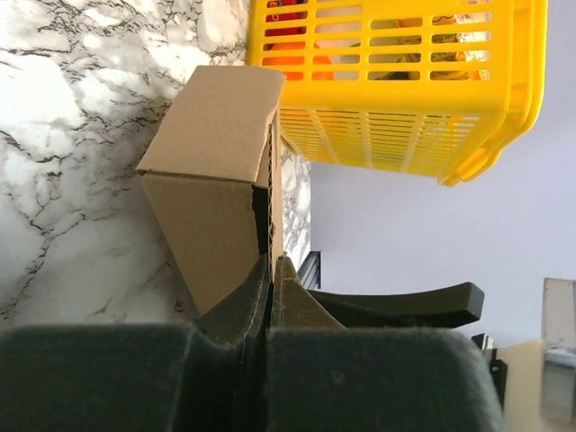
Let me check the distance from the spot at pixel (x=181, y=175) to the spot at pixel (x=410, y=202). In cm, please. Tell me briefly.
That's roughly 62.3 centimetres.
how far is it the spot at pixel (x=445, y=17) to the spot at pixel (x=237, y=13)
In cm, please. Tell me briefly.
Somewhere around 18.6 centimetres.
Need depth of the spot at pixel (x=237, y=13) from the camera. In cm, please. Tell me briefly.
Its depth is about 31.8 centimetres.
